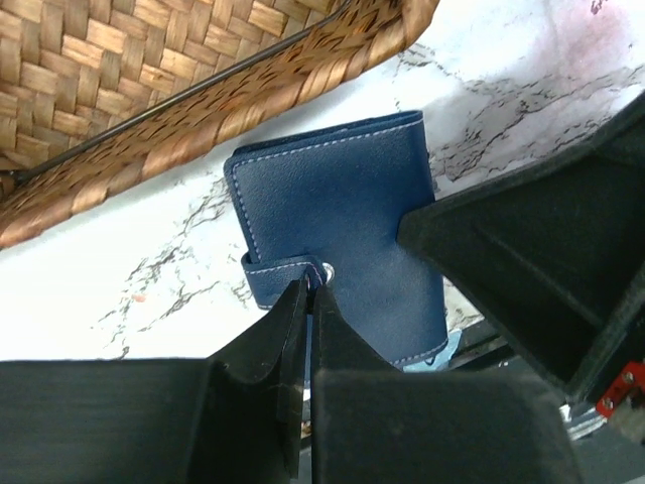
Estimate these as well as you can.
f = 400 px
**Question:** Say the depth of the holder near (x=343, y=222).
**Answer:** 15.1 centimetres from the camera.

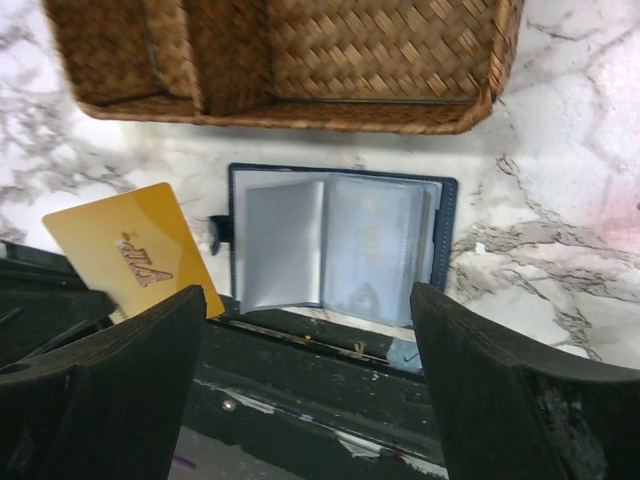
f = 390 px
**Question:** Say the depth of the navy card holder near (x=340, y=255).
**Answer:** 26.7 centimetres from the camera.

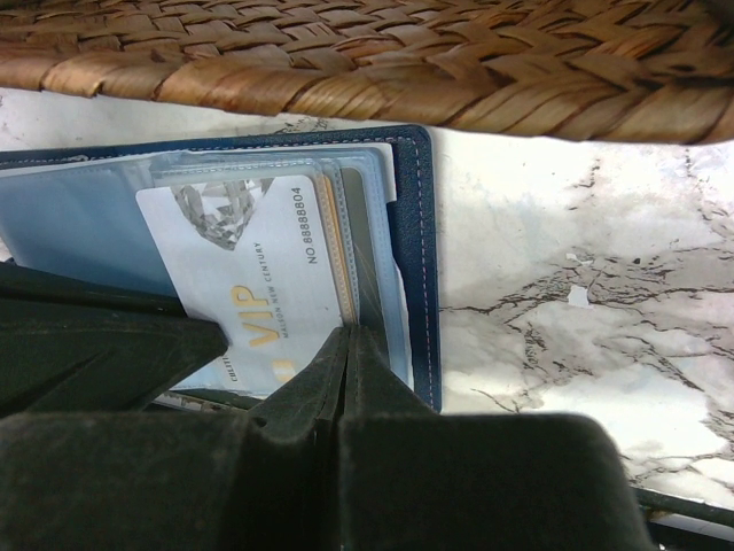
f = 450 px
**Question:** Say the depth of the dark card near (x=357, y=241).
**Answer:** 13.3 centimetres from the camera.

